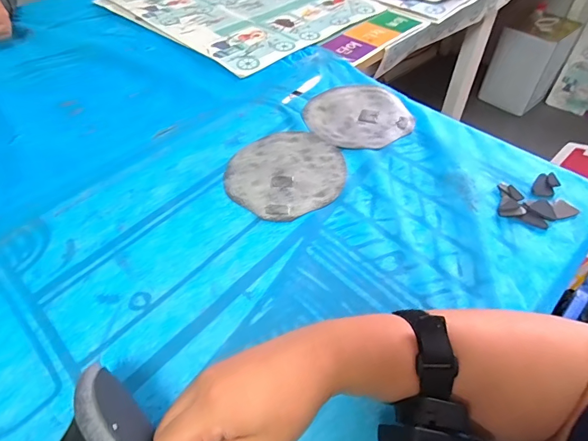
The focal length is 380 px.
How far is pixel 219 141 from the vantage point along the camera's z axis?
0.541 meters

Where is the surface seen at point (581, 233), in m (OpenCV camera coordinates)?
(0.306, 0.014, 0.402)

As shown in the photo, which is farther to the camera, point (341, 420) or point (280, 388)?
point (341, 420)

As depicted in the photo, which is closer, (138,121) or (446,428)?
(446,428)

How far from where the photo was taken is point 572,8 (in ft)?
6.310

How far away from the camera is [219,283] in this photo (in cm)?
38.5

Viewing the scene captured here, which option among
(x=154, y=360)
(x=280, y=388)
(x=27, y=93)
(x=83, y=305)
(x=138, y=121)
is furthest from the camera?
(x=27, y=93)

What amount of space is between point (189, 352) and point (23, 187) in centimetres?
35.7

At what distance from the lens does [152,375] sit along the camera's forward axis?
0.328 metres

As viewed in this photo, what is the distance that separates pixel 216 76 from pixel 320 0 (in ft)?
1.295

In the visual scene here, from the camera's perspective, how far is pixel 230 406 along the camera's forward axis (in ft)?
0.704

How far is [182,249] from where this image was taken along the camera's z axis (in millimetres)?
414

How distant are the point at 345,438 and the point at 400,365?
0.290ft

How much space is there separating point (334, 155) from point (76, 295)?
1.117 ft

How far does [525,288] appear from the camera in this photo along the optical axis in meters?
0.363

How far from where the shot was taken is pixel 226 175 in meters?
0.490

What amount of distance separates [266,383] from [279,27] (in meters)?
0.739

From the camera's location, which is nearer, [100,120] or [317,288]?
[317,288]

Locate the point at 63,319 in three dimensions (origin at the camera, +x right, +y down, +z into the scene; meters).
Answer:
(-0.228, 0.098, 0.374)

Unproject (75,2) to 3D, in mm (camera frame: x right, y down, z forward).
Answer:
(-562, -559, 971)

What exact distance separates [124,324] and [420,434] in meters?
0.278

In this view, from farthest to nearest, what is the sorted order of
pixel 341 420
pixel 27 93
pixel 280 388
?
pixel 27 93 → pixel 341 420 → pixel 280 388

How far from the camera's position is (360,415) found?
297 mm
